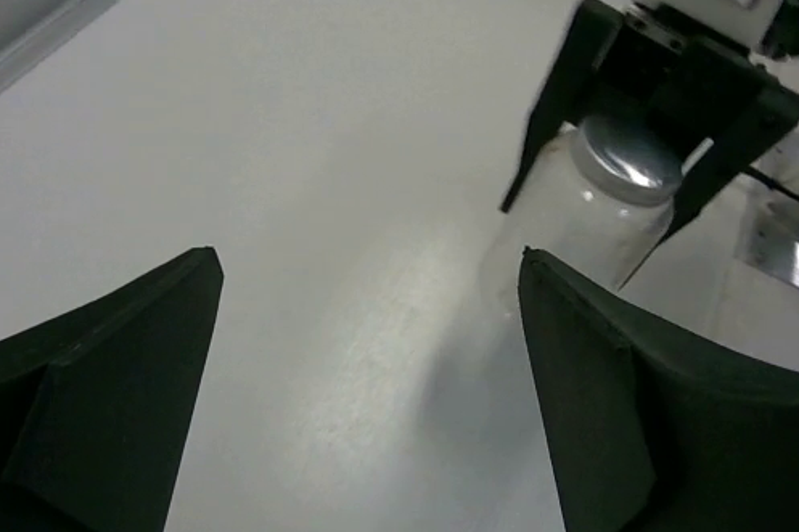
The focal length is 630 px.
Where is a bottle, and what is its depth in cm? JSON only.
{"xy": [595, 204], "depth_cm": 28.8}
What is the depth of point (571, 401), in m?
0.11
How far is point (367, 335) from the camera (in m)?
0.52
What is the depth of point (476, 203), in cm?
60.8
